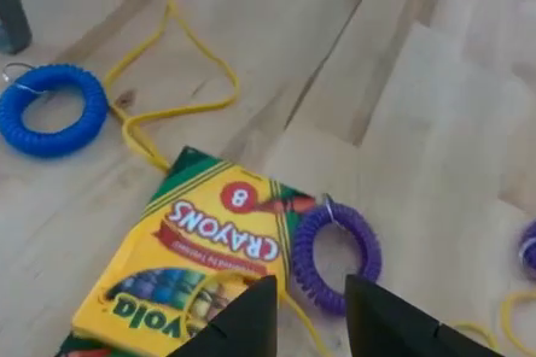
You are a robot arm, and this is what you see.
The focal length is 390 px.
<question>Which way along the left-right axis of the frame is the hand from the grey stand @ (5, 35)?</question>
<answer>right</answer>
<question>I need the gripper to get closer to the grey stand @ (5, 35). In the image, should it go down or up?</question>
<answer>up</answer>
<question>Is 50 millimetres of forward travel enough to carry the fingertips beyond the point where they line up with the grey stand @ (5, 35)?</question>
<answer>no</answer>
